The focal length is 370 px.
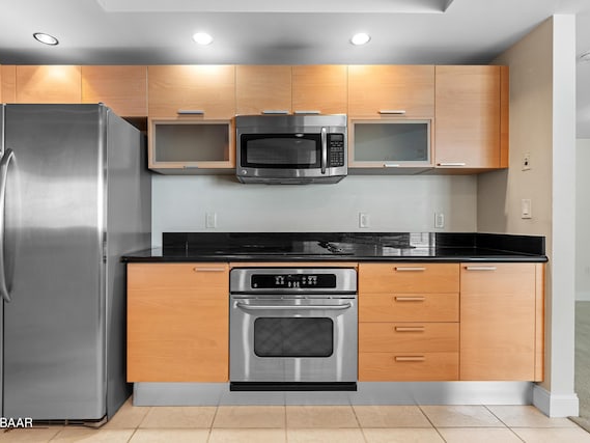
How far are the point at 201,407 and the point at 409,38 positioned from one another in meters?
2.61

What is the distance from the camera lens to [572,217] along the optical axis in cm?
219

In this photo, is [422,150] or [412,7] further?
[422,150]

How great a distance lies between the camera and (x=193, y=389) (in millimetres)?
2213

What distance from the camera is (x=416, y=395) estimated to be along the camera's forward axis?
227 cm

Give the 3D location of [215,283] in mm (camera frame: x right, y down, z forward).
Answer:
(-470, 365, 2179)

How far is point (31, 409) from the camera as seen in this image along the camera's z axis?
1.91 meters

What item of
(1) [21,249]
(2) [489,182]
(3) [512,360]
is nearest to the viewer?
(1) [21,249]

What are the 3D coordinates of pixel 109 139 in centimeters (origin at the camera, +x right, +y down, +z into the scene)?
(-100, -44, 197)

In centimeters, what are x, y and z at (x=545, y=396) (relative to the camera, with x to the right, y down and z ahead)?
(144, 101, 220)

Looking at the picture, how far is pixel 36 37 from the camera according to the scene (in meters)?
2.31

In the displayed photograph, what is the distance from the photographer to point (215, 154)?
2.55 m

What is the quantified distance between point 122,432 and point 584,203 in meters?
5.80

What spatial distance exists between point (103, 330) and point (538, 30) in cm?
304

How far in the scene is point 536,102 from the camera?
7.60 ft

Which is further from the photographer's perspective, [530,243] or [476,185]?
[476,185]

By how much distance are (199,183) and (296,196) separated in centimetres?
75

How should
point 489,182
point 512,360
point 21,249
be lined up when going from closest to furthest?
point 21,249 < point 512,360 < point 489,182

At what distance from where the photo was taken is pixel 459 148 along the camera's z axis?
258cm

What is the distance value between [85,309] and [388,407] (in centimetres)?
180

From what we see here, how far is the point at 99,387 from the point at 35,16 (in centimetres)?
210

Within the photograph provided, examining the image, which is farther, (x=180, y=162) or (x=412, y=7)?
(x=180, y=162)

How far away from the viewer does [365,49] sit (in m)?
2.55
